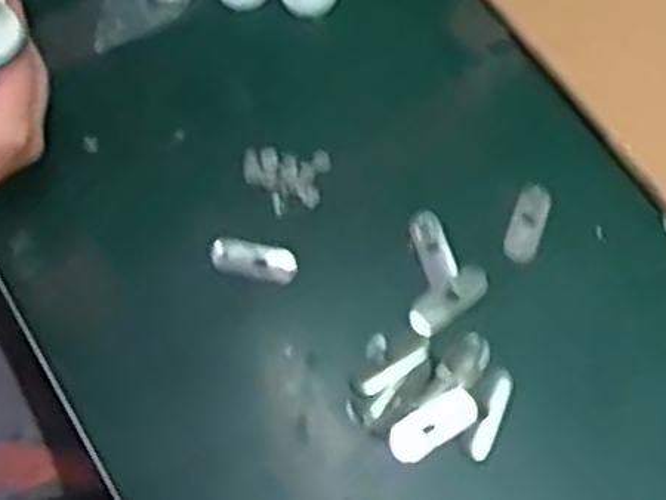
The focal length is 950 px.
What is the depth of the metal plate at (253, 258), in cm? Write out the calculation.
Edges: (209, 252), (297, 269)
Actual size ≈ 5.3 cm
Size in pixels = sqrt((297 - 209)^2 + (269 - 252)^2) = 90 px
Distance from the camera = focal length * actual size / size in pixels = 950 * 5.3 / 90 = 55.9 cm
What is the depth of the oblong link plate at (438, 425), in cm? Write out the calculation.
Edges: (390, 452), (472, 397)
Actual size ≈ 5.3 cm
Size in pixels = sqrt((472 - 390)^2 + (452 - 397)^2) = 99 px
Distance from the camera = focal length * actual size / size in pixels = 950 * 5.3 / 99 = 50.9 cm
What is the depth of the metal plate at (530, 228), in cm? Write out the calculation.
Edges: (539, 184), (515, 262)
Actual size ≈ 4.8 cm
Size in pixels = sqrt((539 - 515)^2 + (262 - 184)^2) = 82 px
Distance from the camera = focal length * actual size / size in pixels = 950 * 4.8 / 82 = 55.6 cm
